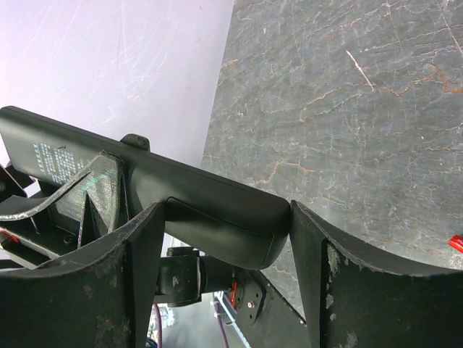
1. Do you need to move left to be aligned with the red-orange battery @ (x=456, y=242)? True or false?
false
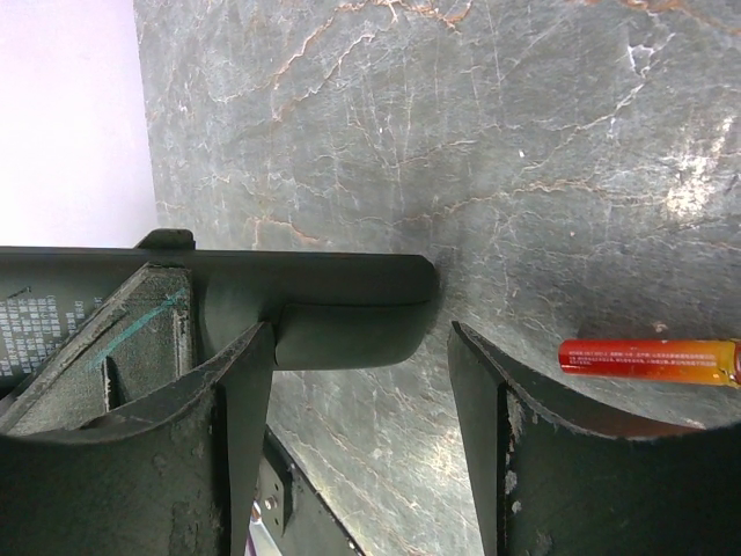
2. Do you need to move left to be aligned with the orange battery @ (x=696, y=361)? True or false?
false
